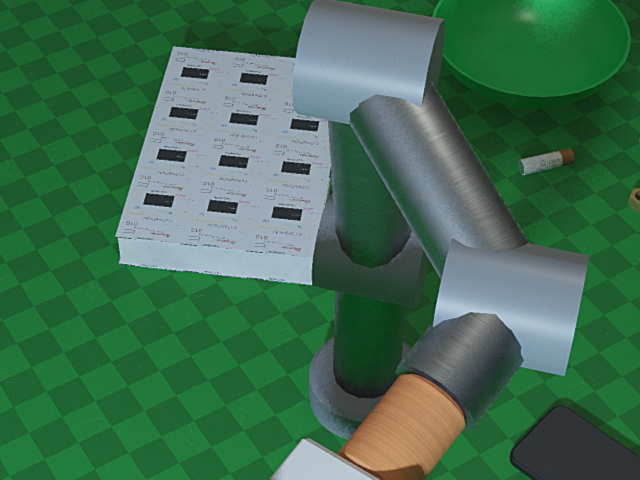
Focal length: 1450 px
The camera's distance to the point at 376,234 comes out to 3.1 ft.
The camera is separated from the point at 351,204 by 3.0 ft.
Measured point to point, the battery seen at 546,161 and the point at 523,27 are 0.6 ft apart.
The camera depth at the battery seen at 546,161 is 4.3 ft.
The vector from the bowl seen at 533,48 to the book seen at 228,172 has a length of 1.2 ft.
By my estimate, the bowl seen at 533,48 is 4.7 ft from the camera.
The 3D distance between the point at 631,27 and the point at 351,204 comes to 2.1 ft.
